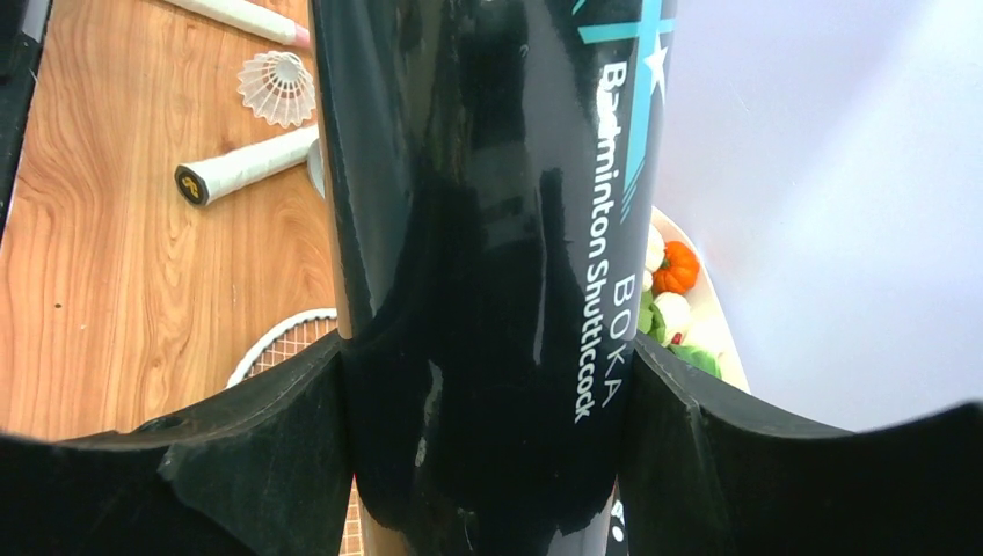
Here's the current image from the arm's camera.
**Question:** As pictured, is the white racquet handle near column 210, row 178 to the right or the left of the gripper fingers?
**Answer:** Left

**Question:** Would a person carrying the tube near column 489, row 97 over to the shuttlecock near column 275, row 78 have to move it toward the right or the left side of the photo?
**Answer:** Left

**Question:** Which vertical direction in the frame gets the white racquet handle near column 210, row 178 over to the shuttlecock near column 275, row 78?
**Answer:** Up

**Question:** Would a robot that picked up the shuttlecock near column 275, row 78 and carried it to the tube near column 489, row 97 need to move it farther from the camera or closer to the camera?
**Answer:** Closer

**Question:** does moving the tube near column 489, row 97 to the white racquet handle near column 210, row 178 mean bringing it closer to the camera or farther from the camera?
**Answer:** Farther

